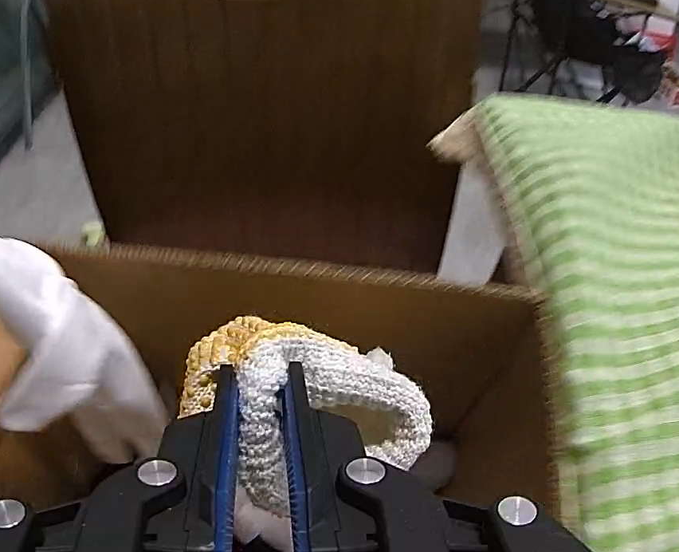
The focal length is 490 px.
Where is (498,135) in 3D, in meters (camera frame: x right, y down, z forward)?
(0.107, -0.090, 0.302)

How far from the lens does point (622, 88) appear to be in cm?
133.5

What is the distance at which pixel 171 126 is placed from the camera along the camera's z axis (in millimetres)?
429

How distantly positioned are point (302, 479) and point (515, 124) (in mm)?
285

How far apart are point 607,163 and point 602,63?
131.6 cm

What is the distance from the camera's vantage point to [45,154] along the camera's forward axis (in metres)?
1.545

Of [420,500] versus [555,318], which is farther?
[555,318]

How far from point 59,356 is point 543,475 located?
207 mm

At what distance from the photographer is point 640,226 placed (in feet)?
0.813

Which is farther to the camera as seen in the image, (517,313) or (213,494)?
(517,313)

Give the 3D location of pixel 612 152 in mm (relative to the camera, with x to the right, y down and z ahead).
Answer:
(182, -76, 279)

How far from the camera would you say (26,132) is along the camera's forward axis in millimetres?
1557

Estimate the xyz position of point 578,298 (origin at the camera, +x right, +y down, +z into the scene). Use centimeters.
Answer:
(11.2, 1.1, 21.0)

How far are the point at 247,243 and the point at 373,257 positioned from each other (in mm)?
138

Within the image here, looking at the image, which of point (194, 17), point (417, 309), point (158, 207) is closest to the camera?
point (417, 309)

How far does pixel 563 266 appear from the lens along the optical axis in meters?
0.221

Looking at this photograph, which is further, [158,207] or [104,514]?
[158,207]

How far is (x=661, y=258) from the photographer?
234 mm

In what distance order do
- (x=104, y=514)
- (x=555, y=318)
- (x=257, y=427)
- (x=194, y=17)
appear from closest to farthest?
(x=104, y=514) < (x=257, y=427) < (x=555, y=318) < (x=194, y=17)

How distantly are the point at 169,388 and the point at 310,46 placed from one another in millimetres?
306

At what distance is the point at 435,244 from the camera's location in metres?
0.513

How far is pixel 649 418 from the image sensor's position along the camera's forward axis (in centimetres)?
17.4

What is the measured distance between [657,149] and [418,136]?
21.7cm
